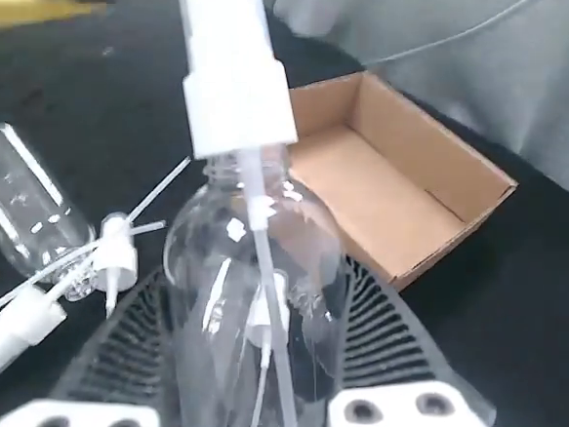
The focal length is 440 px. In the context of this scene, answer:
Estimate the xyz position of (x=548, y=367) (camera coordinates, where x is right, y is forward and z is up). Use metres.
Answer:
(0.160, 0.276, -0.093)

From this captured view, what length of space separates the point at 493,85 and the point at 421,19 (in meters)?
0.087

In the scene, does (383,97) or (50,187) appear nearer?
(50,187)

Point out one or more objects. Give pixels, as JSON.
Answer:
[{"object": "clear bottle", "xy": [249, 264]}]

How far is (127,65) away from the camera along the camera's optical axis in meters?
0.376

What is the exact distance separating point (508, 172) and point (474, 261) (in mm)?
133

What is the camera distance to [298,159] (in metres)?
0.351

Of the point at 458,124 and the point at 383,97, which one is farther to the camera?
the point at 458,124

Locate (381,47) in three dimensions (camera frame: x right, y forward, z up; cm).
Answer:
(9.6, 44.1, 16.6)

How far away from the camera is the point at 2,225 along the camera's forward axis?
22.6 centimetres

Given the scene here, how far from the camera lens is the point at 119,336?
0.379ft

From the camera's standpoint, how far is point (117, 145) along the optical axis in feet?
1.005

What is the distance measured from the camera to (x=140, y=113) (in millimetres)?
335

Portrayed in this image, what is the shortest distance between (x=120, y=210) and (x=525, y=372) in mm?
262

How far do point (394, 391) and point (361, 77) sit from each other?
32.3 cm

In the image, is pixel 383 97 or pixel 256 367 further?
pixel 383 97

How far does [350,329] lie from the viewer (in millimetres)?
121

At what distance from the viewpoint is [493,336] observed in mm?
281
